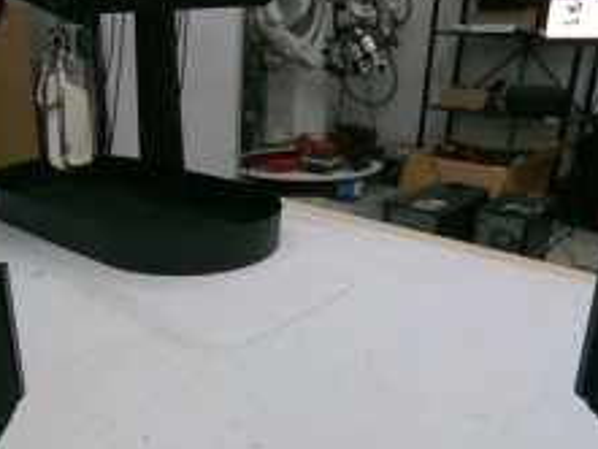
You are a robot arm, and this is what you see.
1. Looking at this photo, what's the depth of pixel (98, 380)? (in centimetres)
~26.4cm
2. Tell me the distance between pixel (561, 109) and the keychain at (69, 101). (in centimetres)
~271.4cm
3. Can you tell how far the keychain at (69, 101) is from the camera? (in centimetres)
~40.5cm
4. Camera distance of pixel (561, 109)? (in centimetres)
~275.0cm
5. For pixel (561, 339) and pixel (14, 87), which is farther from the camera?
Pixel (14, 87)
